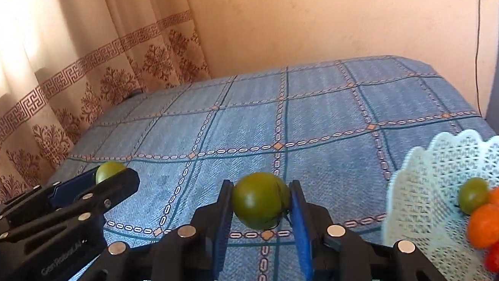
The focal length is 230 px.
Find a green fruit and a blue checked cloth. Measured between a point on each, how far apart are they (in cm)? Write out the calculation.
Green fruit: pixel (260, 196), depth ≈ 10.7 cm
Blue checked cloth: pixel (336, 128), depth ≈ 30.3 cm
Gap in the image plane ≈ 10.9 cm
Depth gap = 30.3 - 10.7 = 19.6 cm
Straight-line distance = √(gap in the image plane² + depth gap²) = √(10.9² + 19.6²) = 22.4 cm
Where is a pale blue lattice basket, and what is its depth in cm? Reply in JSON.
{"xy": [423, 213], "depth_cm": 15.1}
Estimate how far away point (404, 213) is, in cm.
13.7
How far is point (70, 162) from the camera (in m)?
0.373
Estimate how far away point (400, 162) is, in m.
0.226
